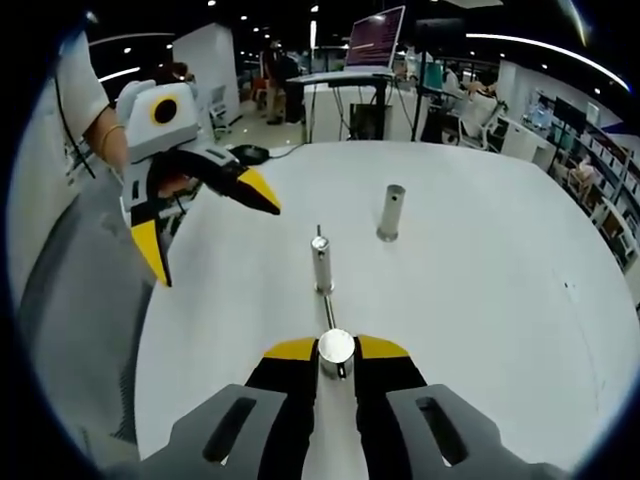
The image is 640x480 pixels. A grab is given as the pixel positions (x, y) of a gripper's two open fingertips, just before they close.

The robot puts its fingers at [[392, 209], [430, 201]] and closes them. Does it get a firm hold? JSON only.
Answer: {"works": false, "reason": "finger_hits_object"}

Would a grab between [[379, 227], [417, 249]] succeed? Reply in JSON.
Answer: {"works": false, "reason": "misses"}

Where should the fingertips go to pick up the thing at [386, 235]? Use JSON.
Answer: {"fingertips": [[375, 204], [408, 222]]}

